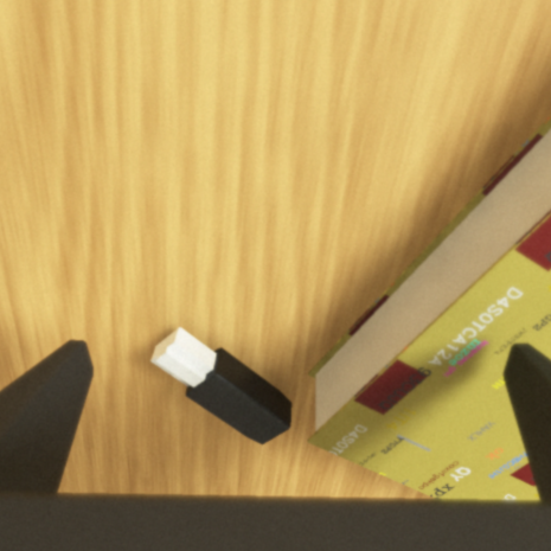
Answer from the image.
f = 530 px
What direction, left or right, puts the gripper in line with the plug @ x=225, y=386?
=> Left
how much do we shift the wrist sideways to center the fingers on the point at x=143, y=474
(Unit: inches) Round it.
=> 2 in left
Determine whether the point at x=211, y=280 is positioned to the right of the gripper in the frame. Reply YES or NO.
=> NO
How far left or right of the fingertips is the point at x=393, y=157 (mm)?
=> 23 mm right
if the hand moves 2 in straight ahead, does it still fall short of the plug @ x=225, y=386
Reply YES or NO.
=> NO
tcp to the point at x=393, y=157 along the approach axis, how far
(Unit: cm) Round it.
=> 3 cm
